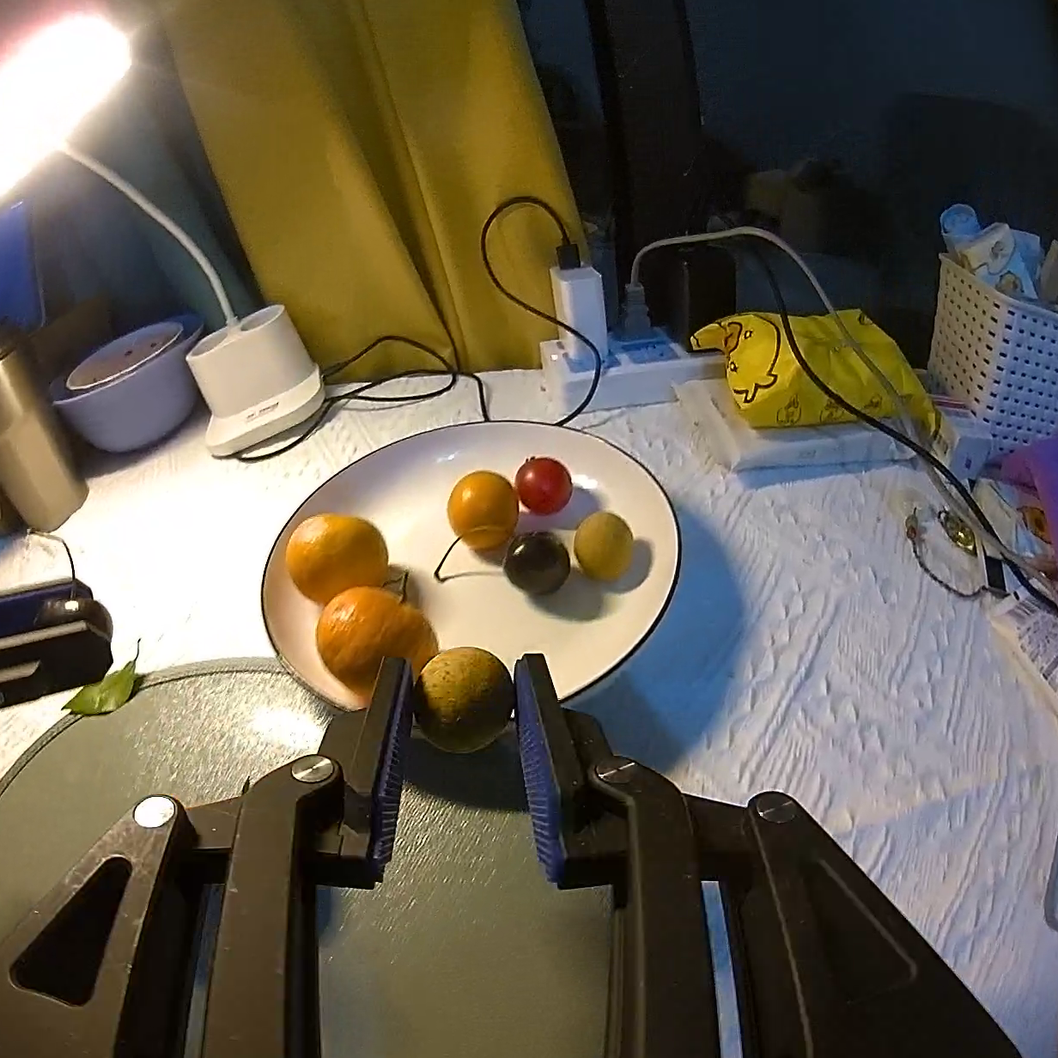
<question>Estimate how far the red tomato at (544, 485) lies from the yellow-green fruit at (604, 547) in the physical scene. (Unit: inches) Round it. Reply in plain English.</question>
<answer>Roughly 2 inches in a straight line.</answer>
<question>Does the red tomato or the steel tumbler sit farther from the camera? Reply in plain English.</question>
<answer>Farther: the steel tumbler</answer>
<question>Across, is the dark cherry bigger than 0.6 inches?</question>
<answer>yes</answer>
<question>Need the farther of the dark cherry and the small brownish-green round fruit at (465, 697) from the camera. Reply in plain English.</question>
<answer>Looks like the dark cherry.</answer>
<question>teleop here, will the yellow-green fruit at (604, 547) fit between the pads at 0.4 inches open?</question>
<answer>no</answer>
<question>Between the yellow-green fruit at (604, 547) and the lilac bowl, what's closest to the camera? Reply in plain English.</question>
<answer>Going with the yellow-green fruit.</answer>
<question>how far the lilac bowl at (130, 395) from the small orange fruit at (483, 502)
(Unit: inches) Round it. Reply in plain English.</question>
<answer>That's roughly 12 inches.</answer>
